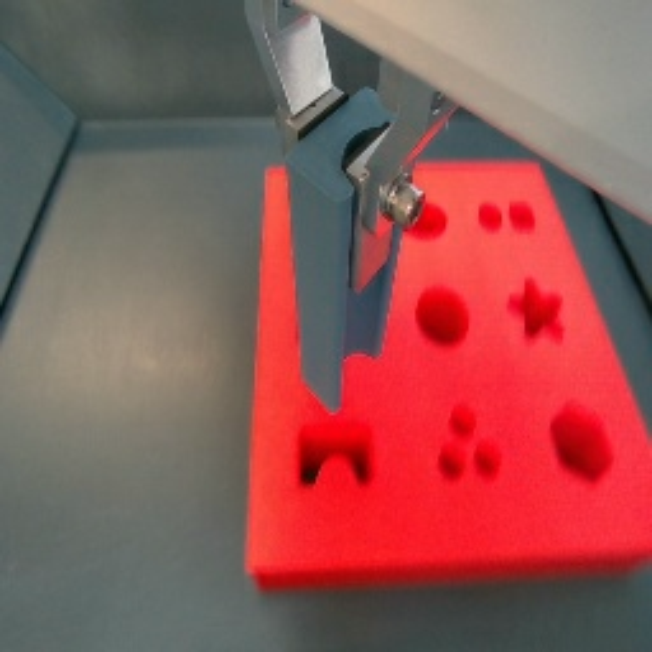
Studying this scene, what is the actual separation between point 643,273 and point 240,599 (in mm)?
370

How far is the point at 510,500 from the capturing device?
211 millimetres

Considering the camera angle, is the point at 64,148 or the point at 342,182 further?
the point at 64,148

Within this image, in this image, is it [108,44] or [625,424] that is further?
[108,44]

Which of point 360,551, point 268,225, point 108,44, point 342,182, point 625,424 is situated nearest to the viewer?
point 342,182

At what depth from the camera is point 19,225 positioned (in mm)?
348

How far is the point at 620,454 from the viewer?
0.22m

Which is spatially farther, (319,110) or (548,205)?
(548,205)

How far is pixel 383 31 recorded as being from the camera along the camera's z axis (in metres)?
0.08

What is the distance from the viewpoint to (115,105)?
1.379 ft

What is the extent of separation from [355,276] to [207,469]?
0.18 m

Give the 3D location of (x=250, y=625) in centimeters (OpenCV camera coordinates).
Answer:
(-3.9, 13.0, 22.8)

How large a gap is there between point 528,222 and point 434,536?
0.21m

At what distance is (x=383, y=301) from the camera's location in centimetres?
17.4

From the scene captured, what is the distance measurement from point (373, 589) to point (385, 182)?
197 millimetres

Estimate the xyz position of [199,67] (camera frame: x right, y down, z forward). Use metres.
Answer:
(-0.120, -0.196, 0.400)

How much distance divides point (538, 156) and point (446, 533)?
34.1 centimetres

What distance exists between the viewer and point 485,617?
23.1 centimetres

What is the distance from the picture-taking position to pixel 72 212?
1.210 feet

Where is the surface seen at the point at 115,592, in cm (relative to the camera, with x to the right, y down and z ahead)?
(-12.1, 11.9, 23.5)

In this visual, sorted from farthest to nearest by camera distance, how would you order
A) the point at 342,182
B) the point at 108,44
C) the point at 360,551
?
the point at 108,44
the point at 360,551
the point at 342,182

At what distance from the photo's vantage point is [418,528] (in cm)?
20.5
